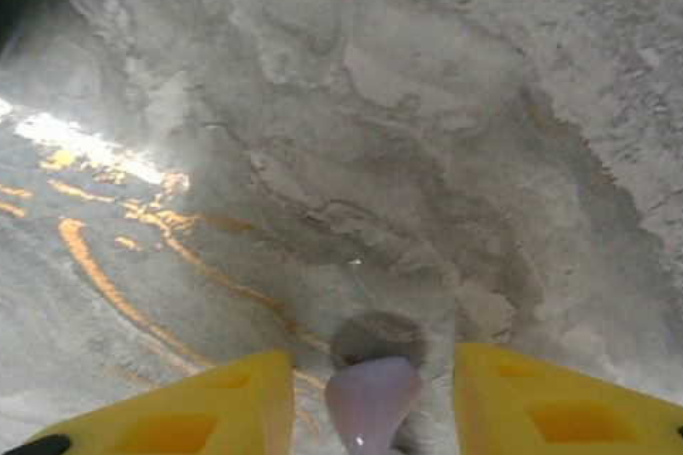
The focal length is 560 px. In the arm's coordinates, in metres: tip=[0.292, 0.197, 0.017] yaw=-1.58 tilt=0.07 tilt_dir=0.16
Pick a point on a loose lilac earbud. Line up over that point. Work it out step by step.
Loose lilac earbud: pixel (371, 407)
Where the gripper would land: (372, 371)
Offset right in the image ≈ 0.000 m
Offset up in the image ≈ -0.003 m
Image right, in the arm's axes = (cos(yaw), sin(yaw)) = (cos(-1.58), sin(-1.58)) = (-0.009, -1.000)
Image up, in the arm's axes = (-sin(yaw), cos(yaw)) = (1.000, -0.009)
Move = offset right · image right + offset up · image up = 0.000 · (-0.009, -1.000) + (-0.003) · (1.000, -0.009) = (-0.003, 0.000) m
Target = tip + move = (0.292, 0.197) + (-0.003, 0.000) = (0.289, 0.197) m
Length of the move = √((-0.003)² + 0.000²) = 0.003 m
Lined up already (within 0.02 m)? 0.003 < 0.02, so yes
